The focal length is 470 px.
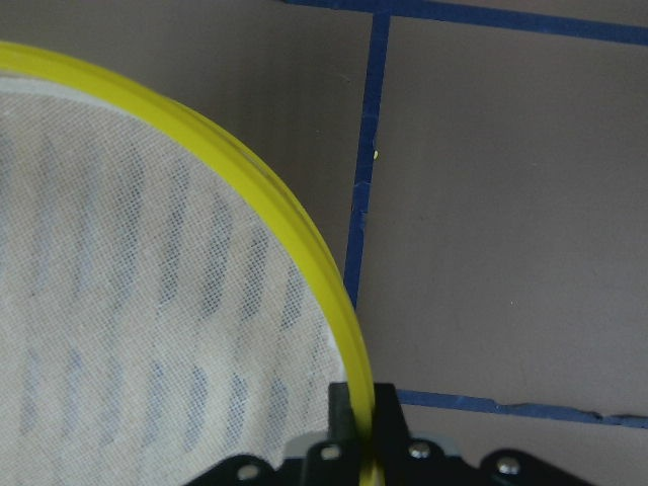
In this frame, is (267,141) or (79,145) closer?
(79,145)

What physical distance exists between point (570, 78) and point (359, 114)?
12.3 cm

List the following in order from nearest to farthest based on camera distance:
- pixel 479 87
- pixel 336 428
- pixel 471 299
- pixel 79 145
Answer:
pixel 336 428
pixel 79 145
pixel 479 87
pixel 471 299

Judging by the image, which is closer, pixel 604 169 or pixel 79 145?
pixel 79 145

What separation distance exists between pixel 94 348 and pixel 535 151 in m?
0.252

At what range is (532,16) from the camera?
0.266 m

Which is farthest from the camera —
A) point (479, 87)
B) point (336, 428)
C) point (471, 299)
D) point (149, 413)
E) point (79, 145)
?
point (471, 299)

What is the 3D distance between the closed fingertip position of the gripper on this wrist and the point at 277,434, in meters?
0.035

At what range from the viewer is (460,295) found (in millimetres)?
296

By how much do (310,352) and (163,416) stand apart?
0.200 ft

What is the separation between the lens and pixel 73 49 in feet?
0.903

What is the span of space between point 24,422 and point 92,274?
6.3 centimetres

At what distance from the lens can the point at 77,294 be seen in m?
0.166

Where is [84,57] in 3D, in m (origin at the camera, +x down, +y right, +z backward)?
(-0.109, -0.142, -0.276)

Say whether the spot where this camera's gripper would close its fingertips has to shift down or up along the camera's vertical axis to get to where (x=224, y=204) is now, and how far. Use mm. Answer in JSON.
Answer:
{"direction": "up", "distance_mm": 71}

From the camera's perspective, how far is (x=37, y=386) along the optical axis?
0.561 ft

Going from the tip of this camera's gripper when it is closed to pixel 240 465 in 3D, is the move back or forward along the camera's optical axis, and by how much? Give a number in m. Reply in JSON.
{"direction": "back", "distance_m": 0.055}

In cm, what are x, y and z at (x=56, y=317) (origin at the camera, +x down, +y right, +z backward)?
(2.6, -9.6, -16.7)

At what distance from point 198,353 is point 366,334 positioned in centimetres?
15.2

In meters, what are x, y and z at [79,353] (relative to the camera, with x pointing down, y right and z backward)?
(0.040, -0.089, -0.170)

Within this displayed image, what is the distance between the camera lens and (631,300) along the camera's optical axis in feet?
0.966

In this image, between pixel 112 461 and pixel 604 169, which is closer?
pixel 112 461

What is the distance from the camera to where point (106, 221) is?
0.160 metres

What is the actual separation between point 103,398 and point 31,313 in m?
0.040

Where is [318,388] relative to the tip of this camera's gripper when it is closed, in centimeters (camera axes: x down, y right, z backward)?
(-0.7, -1.4, -0.6)

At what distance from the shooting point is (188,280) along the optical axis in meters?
0.165

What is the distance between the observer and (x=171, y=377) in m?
0.171
